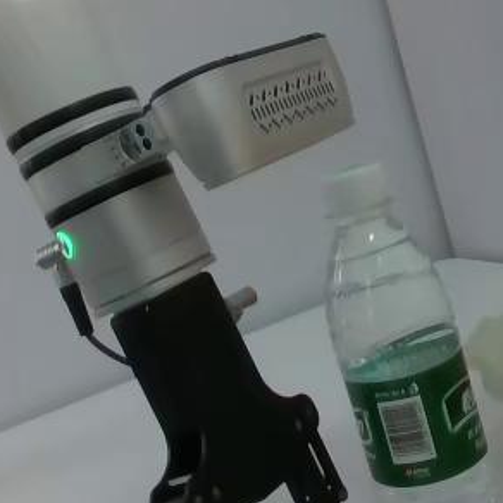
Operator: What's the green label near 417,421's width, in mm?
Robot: About 57 millimeters across.
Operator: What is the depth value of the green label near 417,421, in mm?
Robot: 480 millimeters or so.
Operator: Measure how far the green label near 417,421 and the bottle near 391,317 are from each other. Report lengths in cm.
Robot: Looks like 4.9 centimeters.
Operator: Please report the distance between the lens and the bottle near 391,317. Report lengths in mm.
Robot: Depth: 480 millimeters.
